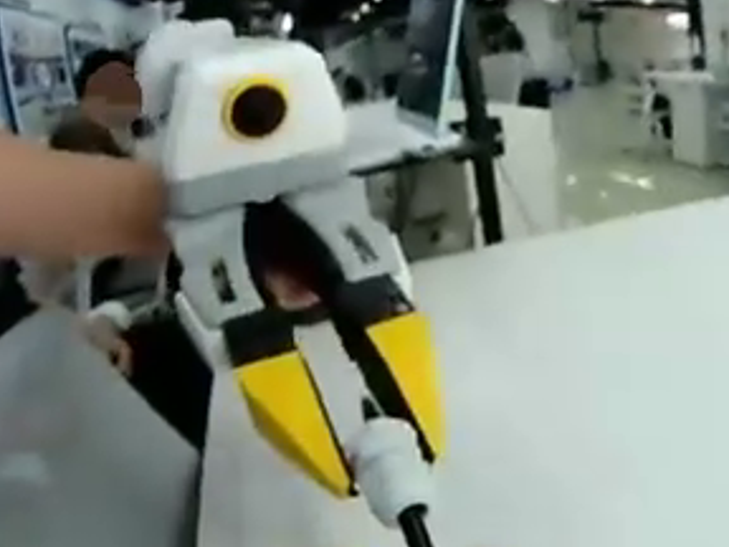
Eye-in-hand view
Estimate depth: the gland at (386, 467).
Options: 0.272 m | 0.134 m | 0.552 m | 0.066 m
0.134 m
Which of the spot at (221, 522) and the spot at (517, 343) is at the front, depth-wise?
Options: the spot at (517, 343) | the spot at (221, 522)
the spot at (221, 522)
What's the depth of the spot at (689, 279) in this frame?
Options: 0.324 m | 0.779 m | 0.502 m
0.502 m
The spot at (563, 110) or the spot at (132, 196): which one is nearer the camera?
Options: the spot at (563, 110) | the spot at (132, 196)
the spot at (132, 196)
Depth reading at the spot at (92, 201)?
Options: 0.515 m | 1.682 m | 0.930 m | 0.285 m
0.285 m
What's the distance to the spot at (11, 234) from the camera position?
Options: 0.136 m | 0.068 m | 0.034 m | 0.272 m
0.272 m
